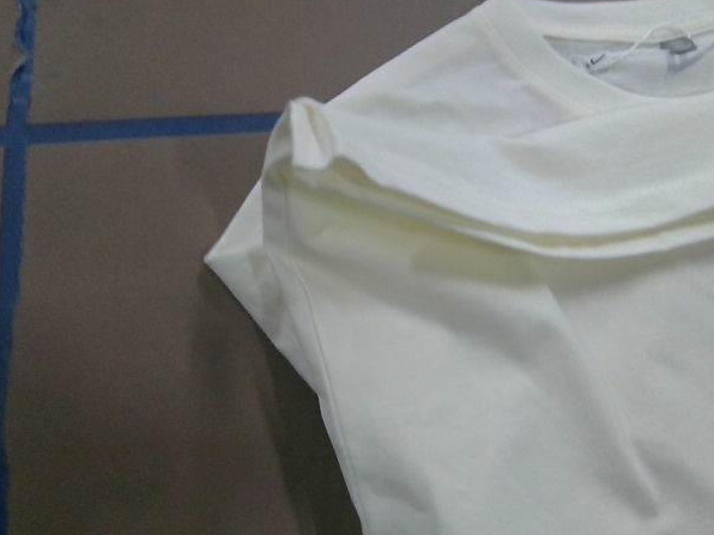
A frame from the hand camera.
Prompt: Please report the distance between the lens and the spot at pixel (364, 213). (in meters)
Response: 0.227

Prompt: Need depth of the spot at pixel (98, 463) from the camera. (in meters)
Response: 0.207

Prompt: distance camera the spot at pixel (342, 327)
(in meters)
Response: 0.219

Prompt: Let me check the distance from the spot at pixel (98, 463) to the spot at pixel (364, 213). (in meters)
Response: 0.139

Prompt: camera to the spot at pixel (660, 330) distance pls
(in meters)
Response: 0.241

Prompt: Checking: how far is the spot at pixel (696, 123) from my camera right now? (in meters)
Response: 0.277

